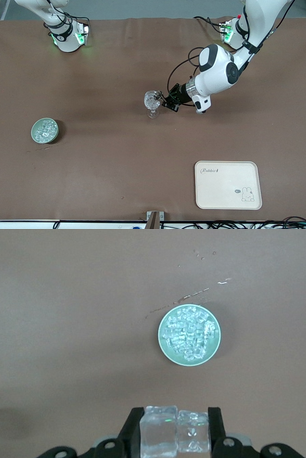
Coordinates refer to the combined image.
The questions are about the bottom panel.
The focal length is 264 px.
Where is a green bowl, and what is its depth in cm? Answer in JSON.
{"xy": [189, 335], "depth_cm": 58.9}
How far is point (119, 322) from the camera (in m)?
0.615
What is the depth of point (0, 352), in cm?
62.4
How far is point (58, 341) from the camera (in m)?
0.620
